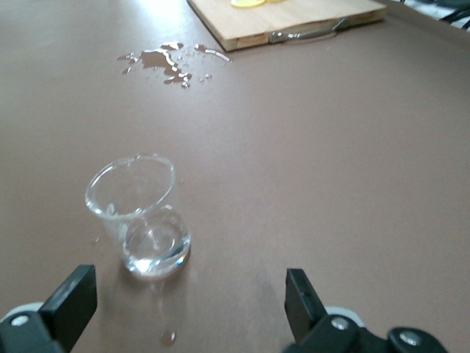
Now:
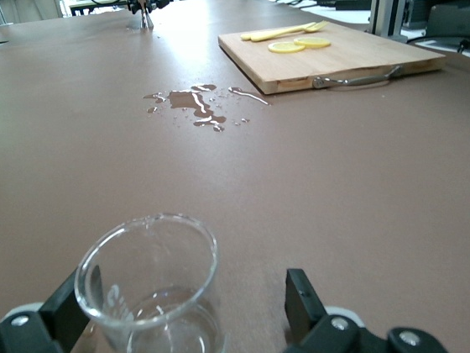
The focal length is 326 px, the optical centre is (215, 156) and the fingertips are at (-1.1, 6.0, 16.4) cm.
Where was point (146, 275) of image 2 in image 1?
[133, 202]
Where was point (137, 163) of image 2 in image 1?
[117, 120]
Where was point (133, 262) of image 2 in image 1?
[122, 193]
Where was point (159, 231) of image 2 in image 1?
[139, 167]
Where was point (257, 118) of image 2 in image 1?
[218, 73]
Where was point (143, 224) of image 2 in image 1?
[125, 163]
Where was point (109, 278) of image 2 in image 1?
[106, 203]
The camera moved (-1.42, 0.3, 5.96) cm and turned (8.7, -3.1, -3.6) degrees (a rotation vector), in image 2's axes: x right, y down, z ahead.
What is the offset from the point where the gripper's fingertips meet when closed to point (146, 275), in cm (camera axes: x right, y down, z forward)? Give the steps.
Match in image 1: (133, 202)
Lens distortion: small
With the camera's turn undone = (133, 202) rotated by (-8.7, 3.1, 3.6) degrees = (145, 248)
Parallax in y = 248 - 275 = -27 px
Pixels from centre = 248 - 156 = 92 px
Depth = (focal length * move down - pixels from centre * move ahead) / parallax = (326 * 0.3 - 92 * 5.96) / (-27) = (97.8 - 548.32) / (-27) = -450.52 / (-27) = 16.7 cm
Right of the camera = (x - centre x) * depth / focal length = (146 - 215) * 16.7 / 326 = -3.5 cm
Down from the camera = (y - centre y) * depth / focal length = (275 - 156) * 16.7 / 326 = 6.1 cm
Offset = (right, down, depth) - fingertips = (-3.5, 6.1, 16.7) - (-1.1, 6.0, 16.4) = (-2.4, 0.1, 0.3) cm
Between the fingers? maybe
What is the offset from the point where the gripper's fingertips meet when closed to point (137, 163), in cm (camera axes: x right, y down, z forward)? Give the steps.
Match in image 1: (117, 120)
Lens distortion: small
With the camera's turn undone = (117, 120) rotated by (-8.7, 3.1, 3.6) degrees = (137, 164)
Parallax in y = 164 - 163 = 1 px, too small to triangulate
Depth by eye ~ 28.7 cm
Right of the camera = (x - centre x) * depth / focal length = (137 - 215) * 28.7 / 326 = -6.9 cm
Down from the camera = (y - centre y) * depth / focal length = (163 - 156) * 28.7 / 326 = 0.6 cm
Offset = (right, down, depth) - fingertips = (-6.9, 0.6, 28.7) - (-1.1, 6.0, 16.4) = (-5.8, -5.4, 12.3) cm
Between the fingers? no
